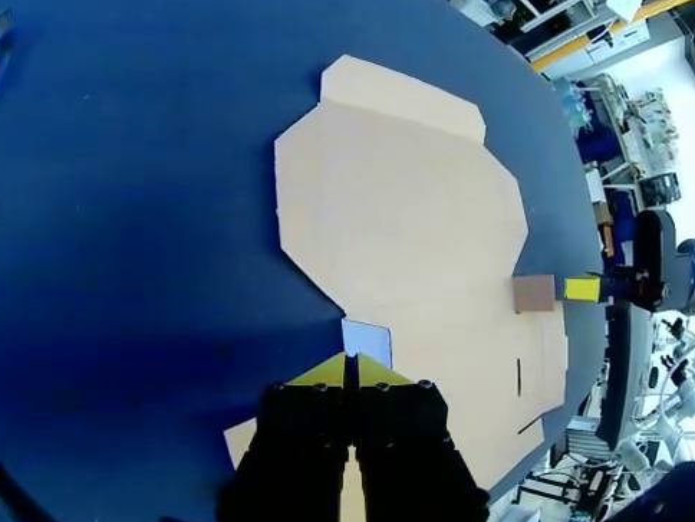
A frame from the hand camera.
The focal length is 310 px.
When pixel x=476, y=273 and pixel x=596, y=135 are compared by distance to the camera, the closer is pixel x=476, y=273.
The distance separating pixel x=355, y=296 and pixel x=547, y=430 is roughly 36.7 cm.
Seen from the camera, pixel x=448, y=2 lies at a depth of 190.5 cm.
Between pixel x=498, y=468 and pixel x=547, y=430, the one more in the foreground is pixel x=498, y=468.
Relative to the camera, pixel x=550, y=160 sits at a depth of 38.3 cm.
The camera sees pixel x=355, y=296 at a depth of 17.6 cm.
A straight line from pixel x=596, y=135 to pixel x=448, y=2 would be 261.3 cm long.
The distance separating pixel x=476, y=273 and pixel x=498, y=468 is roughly 21.1 cm.
